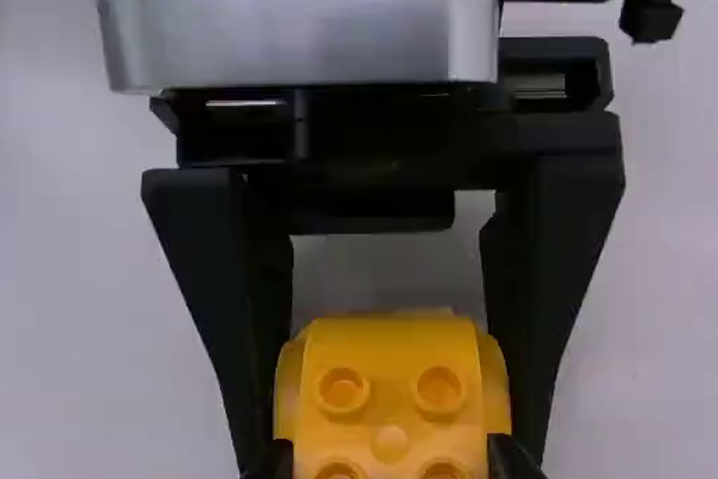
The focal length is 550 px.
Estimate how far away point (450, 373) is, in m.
0.093
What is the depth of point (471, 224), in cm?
19.3
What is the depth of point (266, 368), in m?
0.121
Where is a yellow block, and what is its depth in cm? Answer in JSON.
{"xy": [390, 401], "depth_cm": 9.1}
